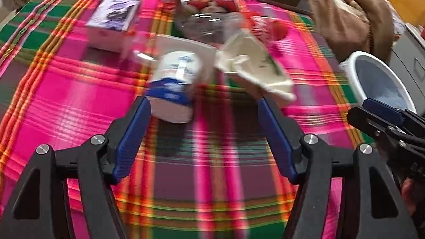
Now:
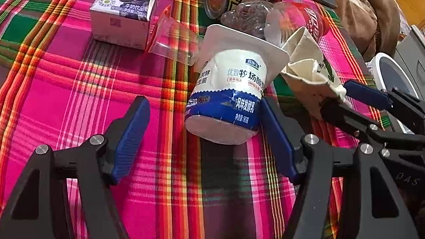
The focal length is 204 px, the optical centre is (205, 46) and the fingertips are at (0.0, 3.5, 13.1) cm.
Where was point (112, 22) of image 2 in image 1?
[102, 34]
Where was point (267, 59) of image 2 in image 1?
[199, 56]
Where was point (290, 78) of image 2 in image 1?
[227, 72]
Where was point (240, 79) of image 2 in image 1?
[175, 70]
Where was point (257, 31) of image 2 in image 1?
[203, 36]
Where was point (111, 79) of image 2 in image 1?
[101, 73]
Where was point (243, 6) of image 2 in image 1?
[194, 17]
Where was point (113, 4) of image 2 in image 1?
[102, 21]
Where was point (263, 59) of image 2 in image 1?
[196, 56]
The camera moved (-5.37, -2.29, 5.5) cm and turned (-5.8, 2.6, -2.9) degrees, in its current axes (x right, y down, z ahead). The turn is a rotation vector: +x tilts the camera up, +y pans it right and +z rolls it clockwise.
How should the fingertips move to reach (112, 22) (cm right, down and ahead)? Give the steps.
In image 1: (102, 34)
Lens distortion: too large to triangulate
Depth ≈ 14.8 cm
Right of the camera ≈ -7.3 cm
Down from the camera ≈ -1.9 cm
From the fingertips = (right, down, depth) − fingertips = (-7.3, -1.9, 14.8) − (0.0, 3.5, 13.1) = (-7.3, -5.4, 1.7) cm
Between the fingers? no
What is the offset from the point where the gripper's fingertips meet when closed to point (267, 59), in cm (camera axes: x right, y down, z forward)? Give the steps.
In image 1: (199, 56)
Lens distortion: small
Without the rotation = (199, 56) rotated by (5.8, -2.6, 2.9) degrees = (190, 35)
Shift in x = 190 − 267 = -77 px
Pixels from centre = 190 − 205 = -15 px
Depth = (focal length × move right − pixels from centre × move ahead) ÷ shift = (204 × (-5.37) − (-15) × 5.5) ÷ (-77) = (-1095.48 − (-82.5)) ÷ (-77) = -1012.98 ÷ (-77) = 13.2 cm
Right of the camera = (x − centre x) × depth ÷ focal length = (267 − 205) × 13.2 ÷ 204 = 4.0 cm
Down from the camera = (y − centre y) × depth ÷ focal length = (59 − 46) × 13.2 ÷ 204 = 0.8 cm
From the fingertips = (right, down, depth) − fingertips = (4.0, 0.8, 13.2) − (0.0, 3.5, 13.1) = (4.0, -2.7, 0.1) cm
Between the fingers? no
